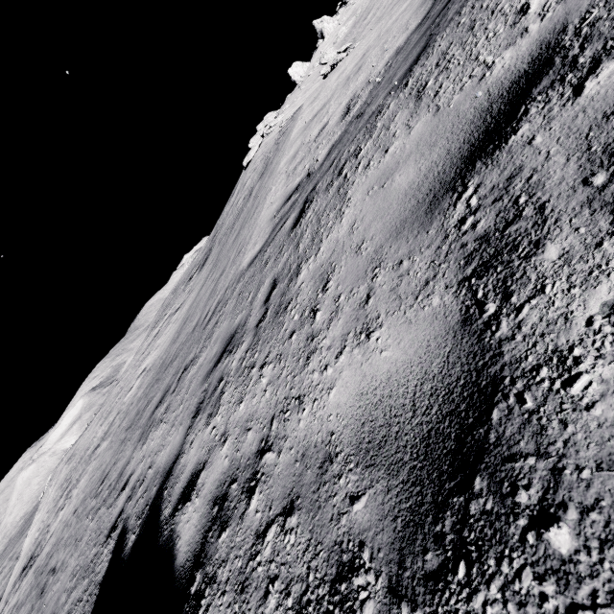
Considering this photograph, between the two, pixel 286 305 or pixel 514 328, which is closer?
pixel 514 328

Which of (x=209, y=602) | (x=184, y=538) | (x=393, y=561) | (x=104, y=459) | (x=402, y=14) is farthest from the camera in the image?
(x=104, y=459)

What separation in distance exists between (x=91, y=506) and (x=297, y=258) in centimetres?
947

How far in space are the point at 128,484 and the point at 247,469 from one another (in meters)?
5.13

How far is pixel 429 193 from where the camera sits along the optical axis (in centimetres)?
191

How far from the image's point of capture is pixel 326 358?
2041 mm

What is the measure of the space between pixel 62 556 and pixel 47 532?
1175 centimetres

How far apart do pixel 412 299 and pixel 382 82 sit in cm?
554

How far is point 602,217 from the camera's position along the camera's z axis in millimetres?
1003

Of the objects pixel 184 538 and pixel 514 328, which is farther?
pixel 184 538

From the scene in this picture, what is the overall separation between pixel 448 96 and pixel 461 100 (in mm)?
238

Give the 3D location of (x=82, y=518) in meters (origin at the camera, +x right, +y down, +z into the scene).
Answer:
(-6.14, 5.80, 8.41)

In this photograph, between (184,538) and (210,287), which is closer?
(184,538)

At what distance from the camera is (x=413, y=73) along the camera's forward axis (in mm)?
3166

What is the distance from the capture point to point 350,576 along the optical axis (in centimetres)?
114

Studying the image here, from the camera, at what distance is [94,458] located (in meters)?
15.2

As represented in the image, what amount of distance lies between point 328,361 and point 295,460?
2.03 feet

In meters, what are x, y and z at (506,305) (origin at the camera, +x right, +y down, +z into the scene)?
(0.74, -0.01, 1.15)

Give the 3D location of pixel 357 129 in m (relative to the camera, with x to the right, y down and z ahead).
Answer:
(0.71, -2.51, 4.35)

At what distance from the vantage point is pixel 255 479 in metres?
2.09

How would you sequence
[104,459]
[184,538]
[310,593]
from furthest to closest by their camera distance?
[104,459] → [184,538] → [310,593]

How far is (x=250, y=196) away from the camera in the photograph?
14.7m

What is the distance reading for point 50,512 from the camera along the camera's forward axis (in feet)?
61.1
